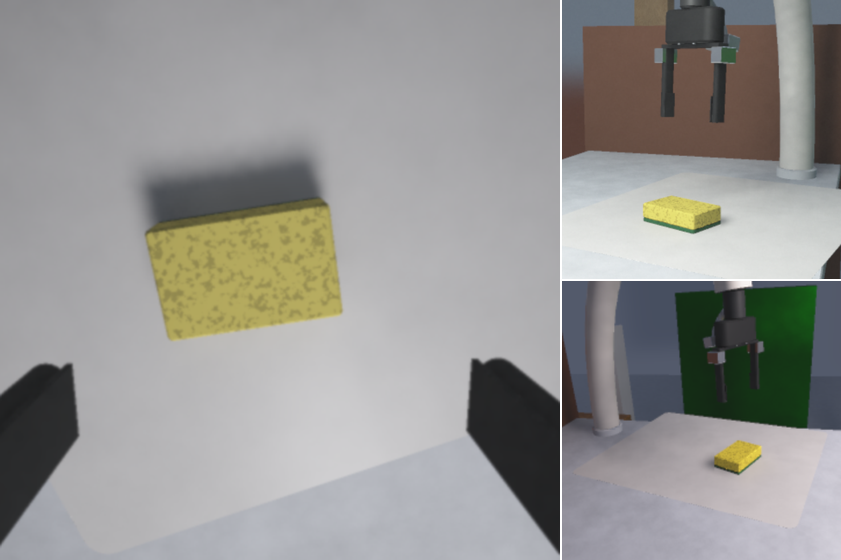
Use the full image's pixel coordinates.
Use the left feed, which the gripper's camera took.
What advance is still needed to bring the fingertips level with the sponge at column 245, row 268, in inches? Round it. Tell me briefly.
5 inches or so.
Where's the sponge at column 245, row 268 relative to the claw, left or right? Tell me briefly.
Confirmed: left.
